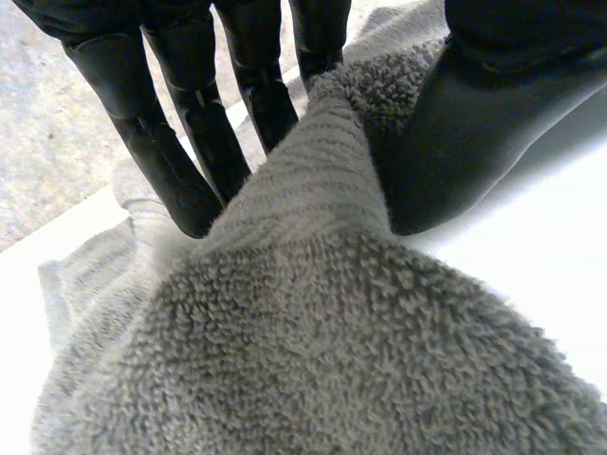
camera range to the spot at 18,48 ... 495 mm
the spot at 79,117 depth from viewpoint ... 548 mm
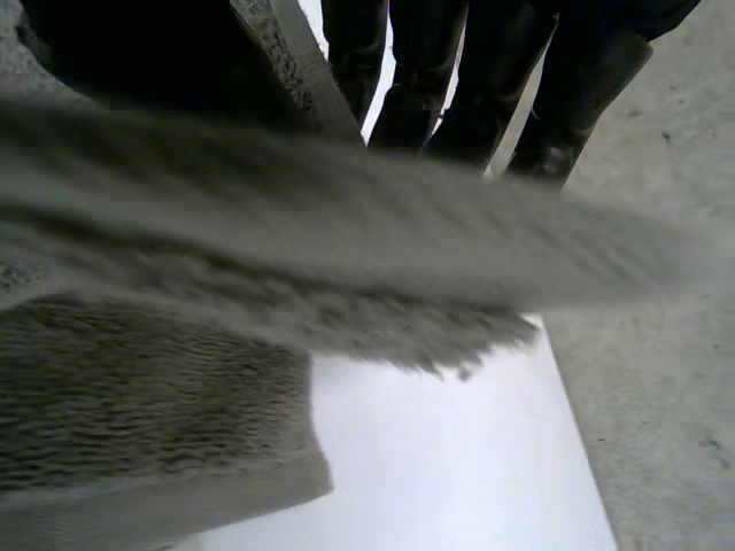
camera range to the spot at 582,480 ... 430 mm
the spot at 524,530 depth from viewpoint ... 340 mm
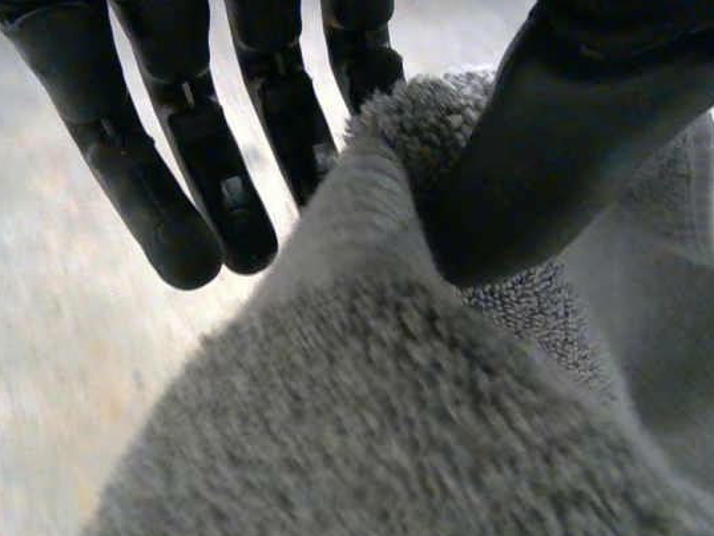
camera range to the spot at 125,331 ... 577 mm
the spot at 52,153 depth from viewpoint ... 719 mm
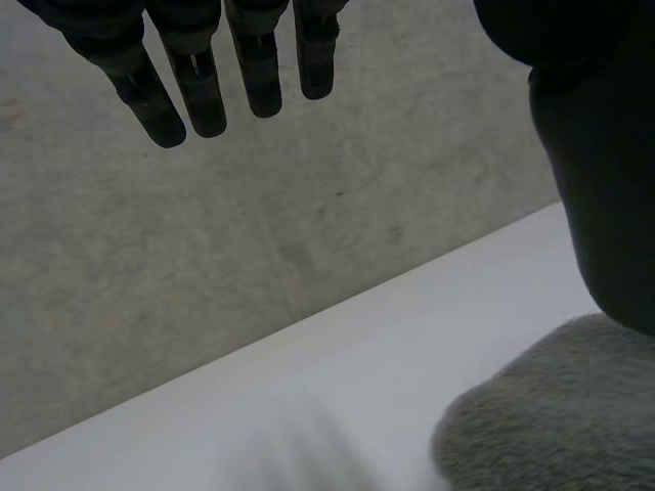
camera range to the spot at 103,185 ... 542 mm
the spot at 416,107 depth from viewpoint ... 699 mm
